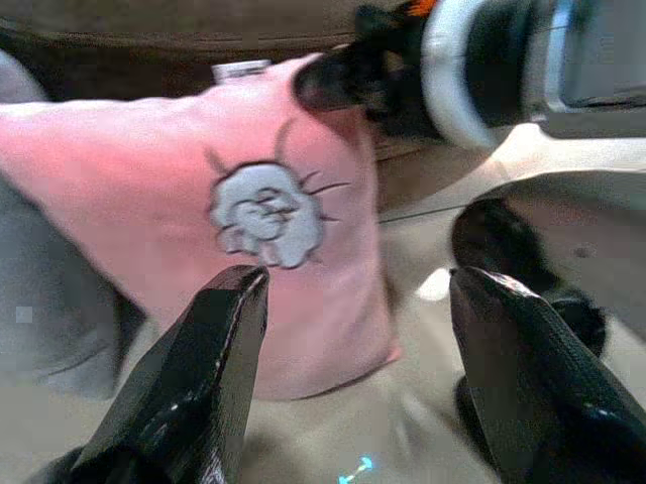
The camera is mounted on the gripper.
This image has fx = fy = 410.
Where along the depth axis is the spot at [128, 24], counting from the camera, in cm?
27.1
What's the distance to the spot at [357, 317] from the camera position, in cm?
38.7
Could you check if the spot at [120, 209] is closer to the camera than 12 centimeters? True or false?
false
